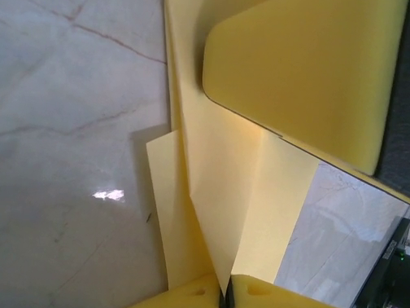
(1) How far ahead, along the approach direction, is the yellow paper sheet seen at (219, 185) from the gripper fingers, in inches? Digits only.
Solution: 0.4
